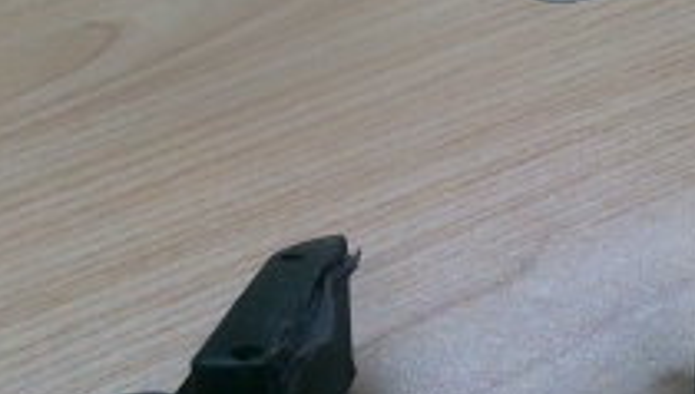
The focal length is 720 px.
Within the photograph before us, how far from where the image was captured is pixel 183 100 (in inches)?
5.86

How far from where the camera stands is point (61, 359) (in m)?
0.115

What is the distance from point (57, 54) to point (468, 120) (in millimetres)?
87

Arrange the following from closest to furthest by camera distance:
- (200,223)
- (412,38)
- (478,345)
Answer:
(478,345) → (200,223) → (412,38)

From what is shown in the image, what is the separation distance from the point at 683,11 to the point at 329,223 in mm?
92

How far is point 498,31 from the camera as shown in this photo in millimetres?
153

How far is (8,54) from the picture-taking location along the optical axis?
0.162 meters

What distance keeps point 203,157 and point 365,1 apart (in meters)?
0.053

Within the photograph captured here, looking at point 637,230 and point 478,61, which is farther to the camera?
point 478,61

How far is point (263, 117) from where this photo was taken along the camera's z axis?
5.65 inches

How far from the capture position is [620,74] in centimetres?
14.1

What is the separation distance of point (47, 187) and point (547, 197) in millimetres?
89

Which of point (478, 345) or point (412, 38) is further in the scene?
point (412, 38)

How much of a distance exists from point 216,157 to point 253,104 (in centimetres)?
1.5

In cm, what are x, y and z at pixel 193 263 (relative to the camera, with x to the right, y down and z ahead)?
(-2.5, 1.1, 12.4)

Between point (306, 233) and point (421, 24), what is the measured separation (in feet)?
0.192

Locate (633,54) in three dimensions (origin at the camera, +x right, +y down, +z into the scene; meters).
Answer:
(0.059, -0.030, 0.144)

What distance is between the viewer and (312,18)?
0.161 m

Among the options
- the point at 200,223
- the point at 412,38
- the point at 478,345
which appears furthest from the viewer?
the point at 412,38

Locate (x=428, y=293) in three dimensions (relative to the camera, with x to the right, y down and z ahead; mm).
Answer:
(13, 15, 114)

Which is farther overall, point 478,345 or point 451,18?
point 451,18

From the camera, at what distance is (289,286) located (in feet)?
0.265

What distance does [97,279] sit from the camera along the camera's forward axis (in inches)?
4.88
